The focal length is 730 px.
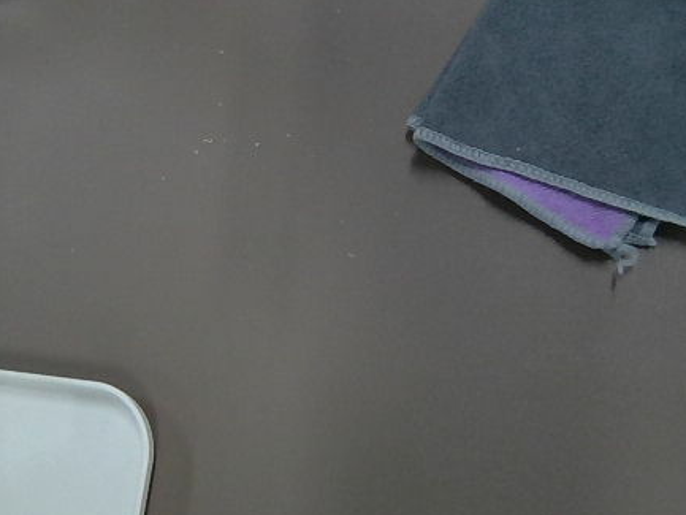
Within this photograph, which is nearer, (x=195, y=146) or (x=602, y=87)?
(x=602, y=87)

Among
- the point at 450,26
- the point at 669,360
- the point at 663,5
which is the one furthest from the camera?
the point at 450,26

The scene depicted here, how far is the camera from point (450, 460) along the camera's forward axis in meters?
0.319

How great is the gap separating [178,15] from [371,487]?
0.270m

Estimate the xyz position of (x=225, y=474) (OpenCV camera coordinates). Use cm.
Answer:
(-5.6, 10.3, 34.3)

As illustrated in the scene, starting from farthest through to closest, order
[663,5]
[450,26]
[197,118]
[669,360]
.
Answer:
[197,118]
[450,26]
[663,5]
[669,360]

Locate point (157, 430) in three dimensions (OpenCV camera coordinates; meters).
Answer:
(-0.091, 0.085, 0.357)

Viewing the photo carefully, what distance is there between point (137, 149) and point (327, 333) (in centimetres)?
14.7

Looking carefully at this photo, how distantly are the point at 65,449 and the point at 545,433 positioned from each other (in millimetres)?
234

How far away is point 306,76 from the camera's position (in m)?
0.380

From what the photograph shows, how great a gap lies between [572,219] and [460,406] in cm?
9.6

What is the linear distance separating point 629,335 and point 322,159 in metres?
0.166

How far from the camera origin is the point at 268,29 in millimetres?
391

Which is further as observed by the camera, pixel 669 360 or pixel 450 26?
pixel 450 26

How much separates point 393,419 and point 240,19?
22.5 centimetres

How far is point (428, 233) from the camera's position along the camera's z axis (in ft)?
1.132

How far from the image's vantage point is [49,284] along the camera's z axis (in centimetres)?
39.1

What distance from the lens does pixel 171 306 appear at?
37.0cm

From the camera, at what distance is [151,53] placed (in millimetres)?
407

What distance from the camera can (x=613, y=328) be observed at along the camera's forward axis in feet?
1.031

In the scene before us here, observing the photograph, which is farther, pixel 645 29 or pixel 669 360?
pixel 645 29

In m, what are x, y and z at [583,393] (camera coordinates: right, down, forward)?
(0.103, 0.059, 0.311)

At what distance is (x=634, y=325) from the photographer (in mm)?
312
